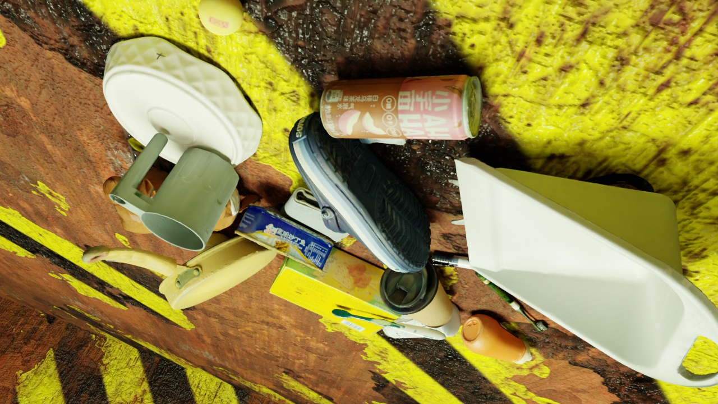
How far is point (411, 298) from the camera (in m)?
0.753
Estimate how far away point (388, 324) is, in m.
0.837
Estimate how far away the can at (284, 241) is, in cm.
76.6
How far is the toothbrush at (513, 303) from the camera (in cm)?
79.1
